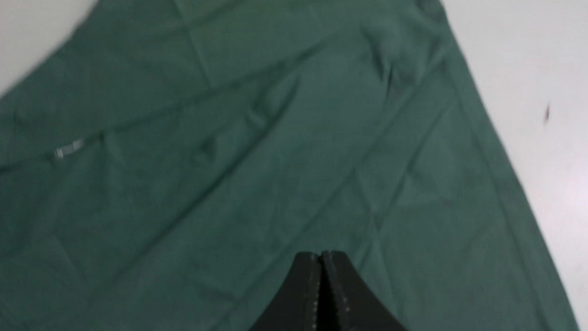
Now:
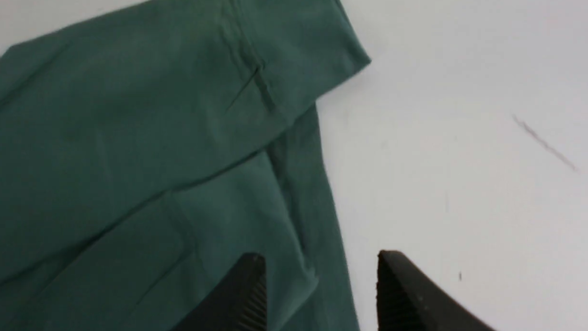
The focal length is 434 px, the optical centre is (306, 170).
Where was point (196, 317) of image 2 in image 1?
on the gripper
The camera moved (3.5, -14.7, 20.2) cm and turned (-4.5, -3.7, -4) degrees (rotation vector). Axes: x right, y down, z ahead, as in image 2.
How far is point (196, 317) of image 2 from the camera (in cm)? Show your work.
In image 1: it moves with the camera, so can't triangulate
Estimated depth ≈ 8.3 cm
